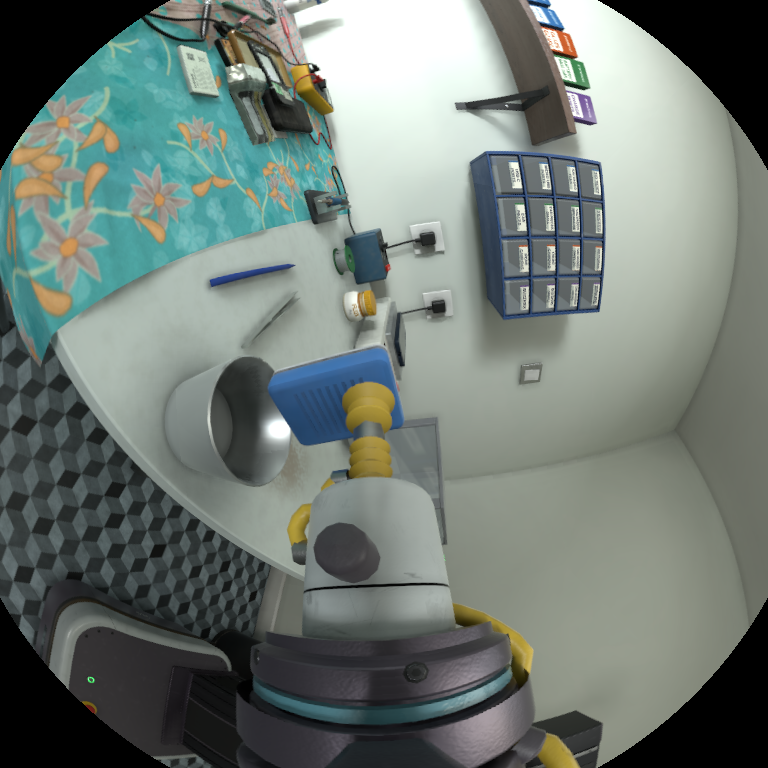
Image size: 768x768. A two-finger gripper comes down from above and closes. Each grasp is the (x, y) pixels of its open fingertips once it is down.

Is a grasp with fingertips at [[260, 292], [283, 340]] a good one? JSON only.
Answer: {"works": true}

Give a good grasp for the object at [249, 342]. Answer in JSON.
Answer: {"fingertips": [[265, 303], [277, 330]]}

